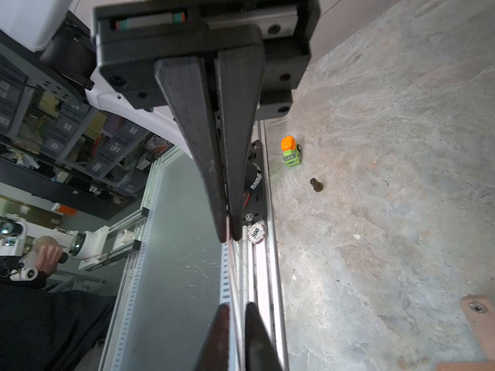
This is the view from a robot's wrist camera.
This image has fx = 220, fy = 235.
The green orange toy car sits 42.9 cm from the camera.
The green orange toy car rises 3.4 cm from the work surface.
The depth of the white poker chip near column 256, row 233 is 43.3 cm.
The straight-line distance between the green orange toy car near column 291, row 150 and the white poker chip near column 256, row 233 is 16.7 cm.
